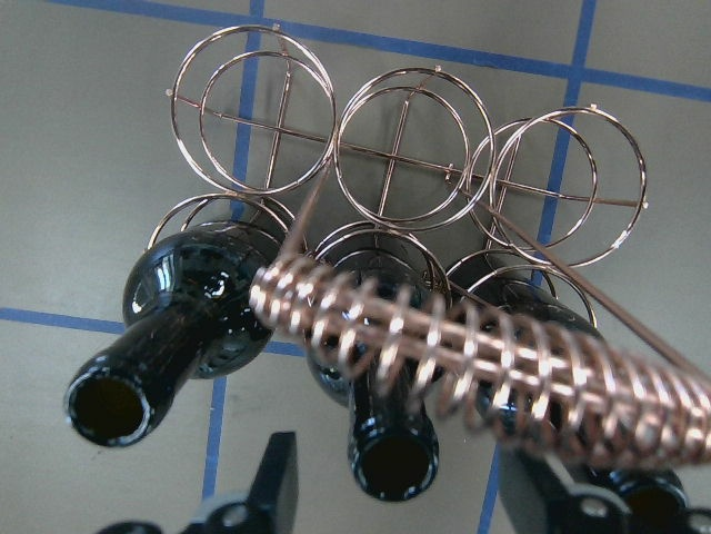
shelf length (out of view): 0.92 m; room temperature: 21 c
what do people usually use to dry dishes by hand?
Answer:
a tea towel
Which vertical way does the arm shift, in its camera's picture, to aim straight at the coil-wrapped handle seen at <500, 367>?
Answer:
up
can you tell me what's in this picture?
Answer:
a copper-coloured wire rack with a coil-wrapped handle stands on a grey surface with blue lines, holding dark glass bottles in its lower rings, with blurry dark gripper parts at the bottom edge.
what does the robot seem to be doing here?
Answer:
handling bottles in a wire rack
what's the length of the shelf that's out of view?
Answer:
the shelf is 0.92 m long.
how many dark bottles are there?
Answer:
three
